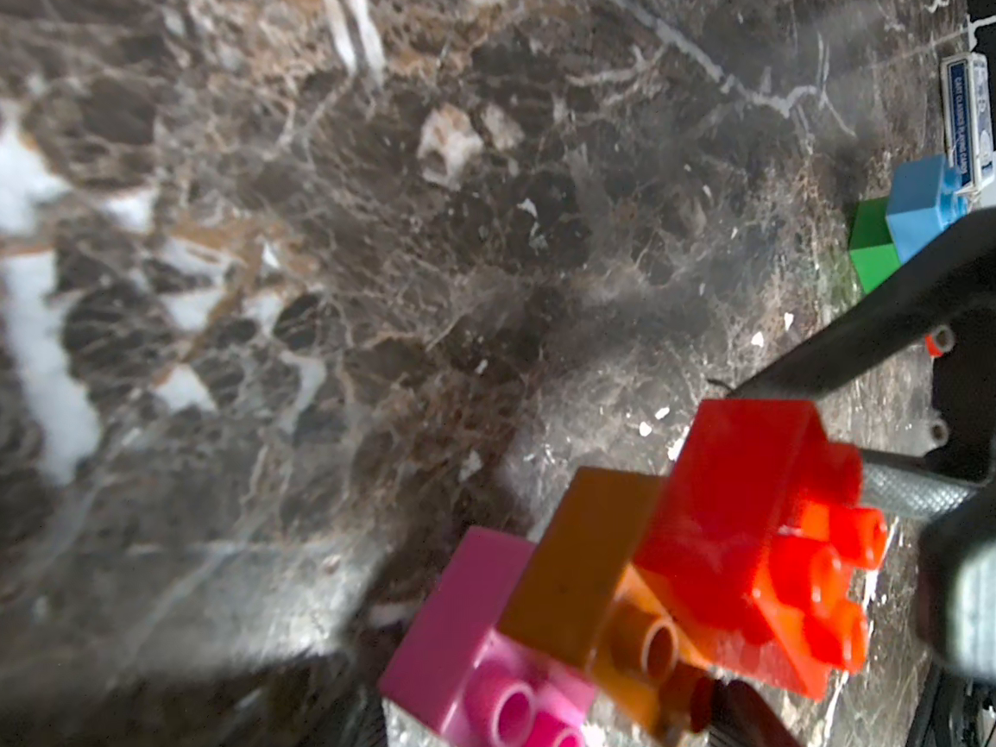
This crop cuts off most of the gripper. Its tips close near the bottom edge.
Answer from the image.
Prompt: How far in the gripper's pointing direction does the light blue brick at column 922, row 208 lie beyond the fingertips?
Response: 0.189 meters

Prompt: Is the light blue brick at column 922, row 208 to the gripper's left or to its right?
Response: Right

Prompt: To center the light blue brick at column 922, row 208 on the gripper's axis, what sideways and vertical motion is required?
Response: Right: 0.164 meters, up: 0.037 meters

